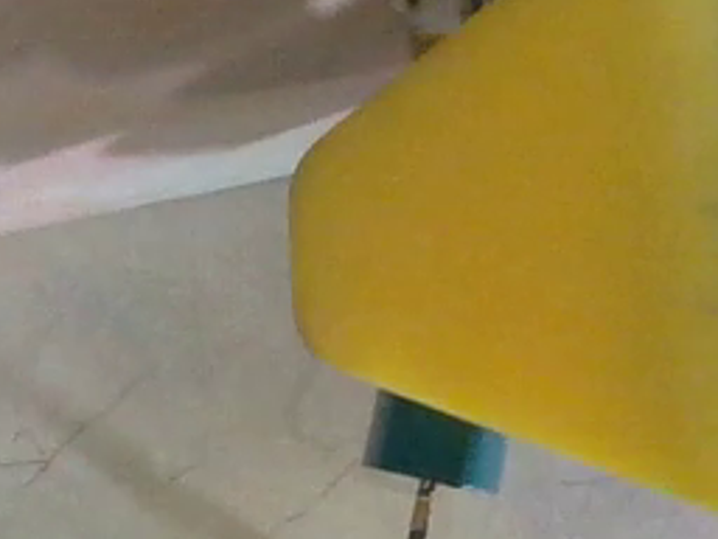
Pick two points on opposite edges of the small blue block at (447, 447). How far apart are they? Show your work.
Actual size: about 1.1 cm
Opposite edges: (372, 428), (502, 462)
Size in the image = sqrt((502 - 372)^2 + (462 - 428)^2) = 134 px
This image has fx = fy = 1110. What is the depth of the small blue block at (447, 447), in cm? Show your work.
Distance from the camera = focal length * actual size / size in the image = 1110 * 1.1 / 134 = 9.1 cm
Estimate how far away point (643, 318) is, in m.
0.054
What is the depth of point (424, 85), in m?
0.066
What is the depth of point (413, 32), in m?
0.105
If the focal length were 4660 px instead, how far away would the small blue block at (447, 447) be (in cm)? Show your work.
Distance from the camera = focal length * actual size / size in the image = 4660 * 1.1 / 134 = 38.3 cm
